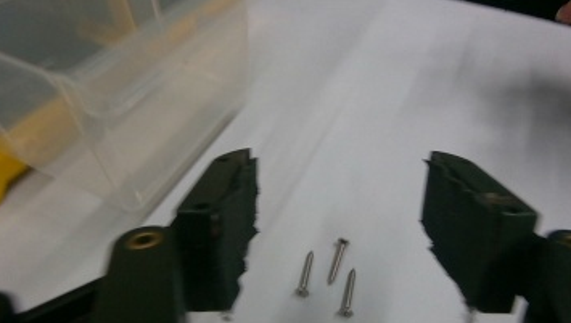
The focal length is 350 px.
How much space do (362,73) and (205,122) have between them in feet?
0.491

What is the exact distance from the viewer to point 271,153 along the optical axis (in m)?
0.232

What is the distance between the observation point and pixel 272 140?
0.784ft

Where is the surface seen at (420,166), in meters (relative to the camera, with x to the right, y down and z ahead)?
(0.090, 0.003, 0.228)

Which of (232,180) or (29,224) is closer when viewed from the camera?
(232,180)

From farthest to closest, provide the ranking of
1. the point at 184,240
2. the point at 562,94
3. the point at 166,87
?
the point at 562,94, the point at 166,87, the point at 184,240

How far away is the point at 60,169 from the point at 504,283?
0.188 m

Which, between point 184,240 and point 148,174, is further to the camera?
point 148,174

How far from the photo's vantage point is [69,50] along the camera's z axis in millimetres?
189

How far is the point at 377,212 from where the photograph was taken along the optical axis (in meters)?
0.203

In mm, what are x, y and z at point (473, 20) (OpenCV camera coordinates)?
(202, -152, 363)

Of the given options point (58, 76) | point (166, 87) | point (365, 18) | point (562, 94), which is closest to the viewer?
point (58, 76)

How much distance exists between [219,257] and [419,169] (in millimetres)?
183

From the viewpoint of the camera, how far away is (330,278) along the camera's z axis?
0.175 meters

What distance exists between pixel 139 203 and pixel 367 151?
14.3 centimetres

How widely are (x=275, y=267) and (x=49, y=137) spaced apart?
0.387ft

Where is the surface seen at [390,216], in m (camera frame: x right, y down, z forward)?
(0.062, 0.032, 0.202)

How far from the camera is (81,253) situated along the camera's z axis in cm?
18.3

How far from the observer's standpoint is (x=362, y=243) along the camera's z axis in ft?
0.623

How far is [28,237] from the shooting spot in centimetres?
18.9

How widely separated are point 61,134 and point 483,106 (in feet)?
0.917

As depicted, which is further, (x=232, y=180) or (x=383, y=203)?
(x=383, y=203)

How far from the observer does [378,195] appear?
0.695 feet
